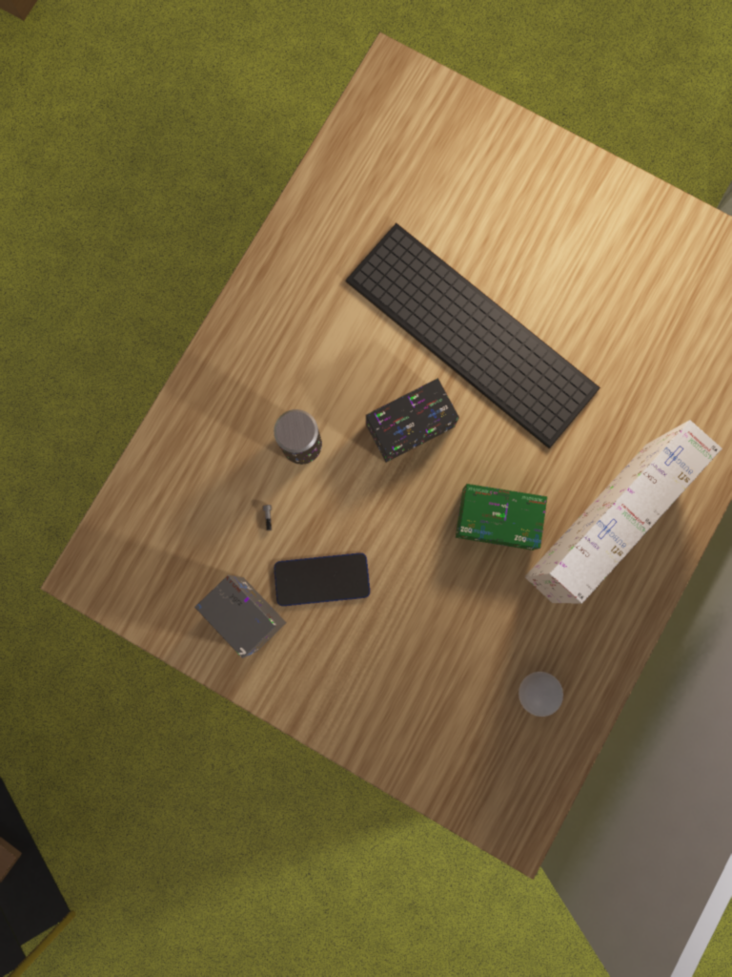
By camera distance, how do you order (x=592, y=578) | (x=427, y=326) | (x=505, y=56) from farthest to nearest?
1. (x=505, y=56)
2. (x=427, y=326)
3. (x=592, y=578)

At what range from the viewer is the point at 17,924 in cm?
212.5

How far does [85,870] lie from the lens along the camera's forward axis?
84.44 inches

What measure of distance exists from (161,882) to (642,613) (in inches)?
56.26

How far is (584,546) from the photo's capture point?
1200mm

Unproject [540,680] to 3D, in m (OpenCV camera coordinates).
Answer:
(0.263, 0.289, 1.314)

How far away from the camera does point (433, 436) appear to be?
4.586 ft

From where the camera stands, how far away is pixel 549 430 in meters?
1.403

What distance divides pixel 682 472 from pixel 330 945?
1.541 metres

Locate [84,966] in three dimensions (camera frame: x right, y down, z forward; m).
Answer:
(-0.682, 1.158, 2.117)

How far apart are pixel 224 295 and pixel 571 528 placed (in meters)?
0.682

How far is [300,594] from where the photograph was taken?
1.381m

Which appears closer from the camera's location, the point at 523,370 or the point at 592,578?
the point at 592,578

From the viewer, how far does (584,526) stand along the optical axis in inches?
49.97

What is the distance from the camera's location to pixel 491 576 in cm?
139.2

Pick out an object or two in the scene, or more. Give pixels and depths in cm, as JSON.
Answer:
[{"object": "box", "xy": [412, 420], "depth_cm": 134.3}]

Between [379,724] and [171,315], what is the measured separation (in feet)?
4.505

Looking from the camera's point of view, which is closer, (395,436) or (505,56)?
(395,436)
